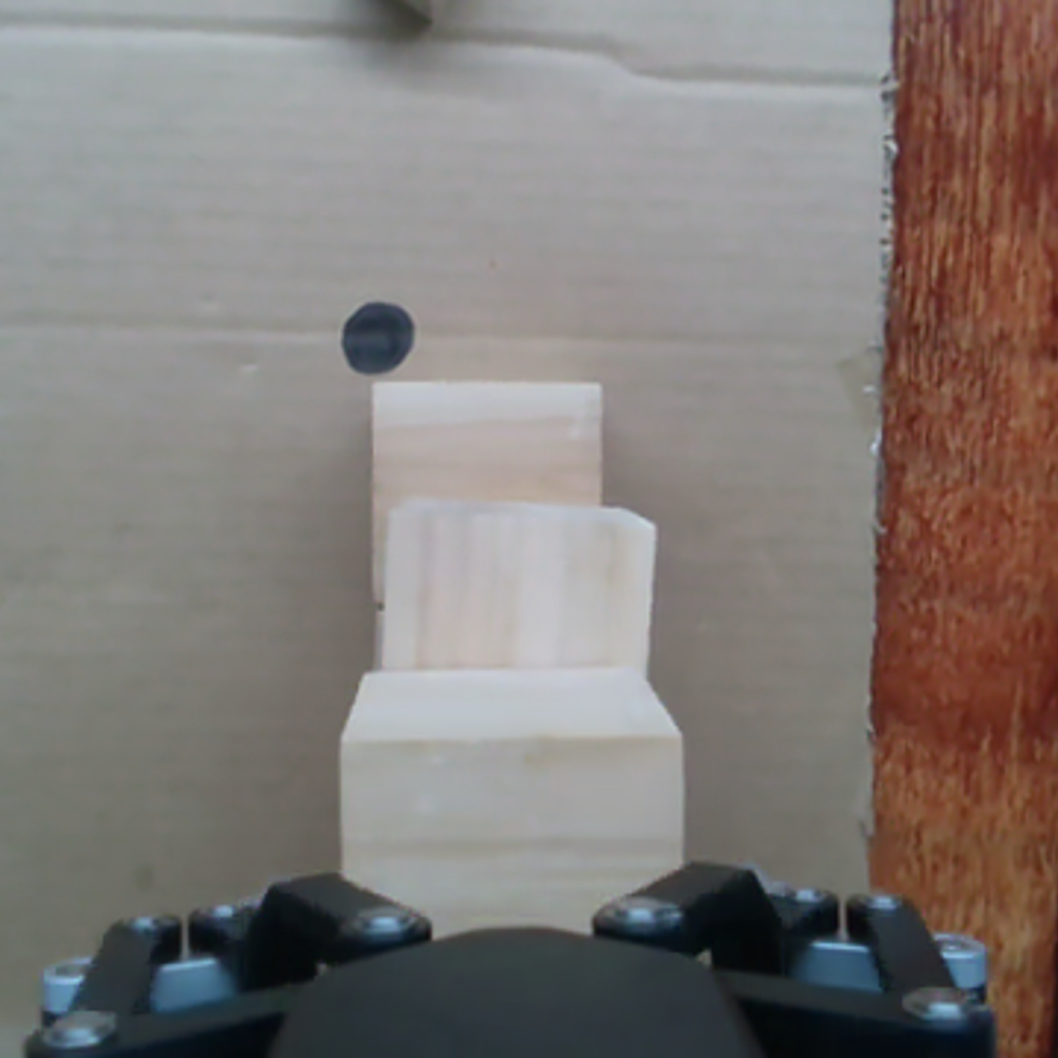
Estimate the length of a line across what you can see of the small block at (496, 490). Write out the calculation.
Physical span ≈ 5.9 cm
Edges: (374, 490), (601, 490)
Apparent span = 601 - 374 = 227 px
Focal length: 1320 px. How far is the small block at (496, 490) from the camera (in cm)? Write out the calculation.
Distance from the camera = focal length × physical span / apparent span = 1320 × 5.9 / 227 = 34.3 cm
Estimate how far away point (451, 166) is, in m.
0.399
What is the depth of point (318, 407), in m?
0.402
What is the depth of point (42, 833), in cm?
41.0
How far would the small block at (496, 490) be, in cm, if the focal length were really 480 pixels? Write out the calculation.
Distance from the camera = focal length × physical span / apparent span = 480 × 5.9 / 227 = 12.5 cm
